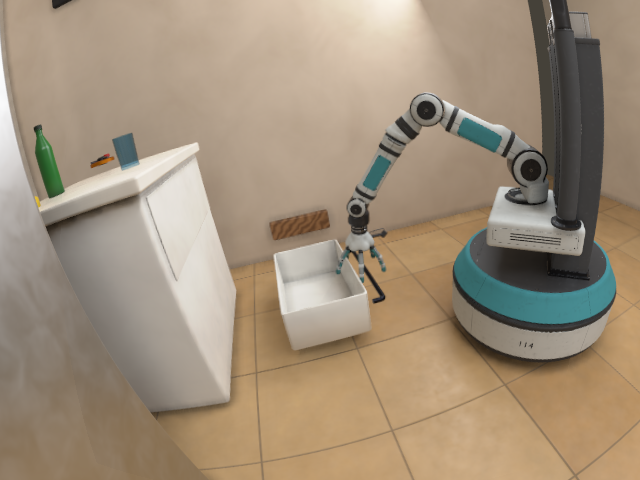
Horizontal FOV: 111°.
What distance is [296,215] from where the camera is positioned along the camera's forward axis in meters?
1.78

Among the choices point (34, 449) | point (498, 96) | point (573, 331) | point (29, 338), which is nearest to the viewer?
point (34, 449)

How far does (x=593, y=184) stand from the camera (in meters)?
0.64

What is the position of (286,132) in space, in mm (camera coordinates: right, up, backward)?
(-169, 543, -1603)

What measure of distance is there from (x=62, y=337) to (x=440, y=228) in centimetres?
182.4

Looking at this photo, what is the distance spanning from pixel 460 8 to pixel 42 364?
2237 mm

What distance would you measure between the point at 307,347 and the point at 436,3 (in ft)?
6.11

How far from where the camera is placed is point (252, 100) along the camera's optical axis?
151.1 centimetres

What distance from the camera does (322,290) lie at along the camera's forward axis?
4.477ft

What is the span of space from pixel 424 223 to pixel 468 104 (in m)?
0.77

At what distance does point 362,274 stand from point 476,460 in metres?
0.73

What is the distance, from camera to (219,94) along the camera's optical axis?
4.818 feet

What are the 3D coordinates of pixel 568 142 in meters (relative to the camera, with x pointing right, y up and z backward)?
(0.586, 0.230, -0.601)

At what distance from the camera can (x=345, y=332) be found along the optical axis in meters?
1.07

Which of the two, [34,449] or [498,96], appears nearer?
[34,449]

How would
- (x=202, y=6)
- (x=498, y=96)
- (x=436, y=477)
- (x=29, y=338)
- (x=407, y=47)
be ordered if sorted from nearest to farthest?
1. (x=29, y=338)
2. (x=436, y=477)
3. (x=202, y=6)
4. (x=407, y=47)
5. (x=498, y=96)

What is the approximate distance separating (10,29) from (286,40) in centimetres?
168.8

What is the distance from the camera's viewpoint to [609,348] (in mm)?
758

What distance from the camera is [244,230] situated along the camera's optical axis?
1.76 metres

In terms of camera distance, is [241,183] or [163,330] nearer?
[163,330]

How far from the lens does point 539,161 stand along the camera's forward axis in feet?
2.59

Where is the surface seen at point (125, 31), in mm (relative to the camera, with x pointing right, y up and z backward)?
(-984, 1055, -1234)

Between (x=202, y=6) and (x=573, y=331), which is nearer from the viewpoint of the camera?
(x=573, y=331)
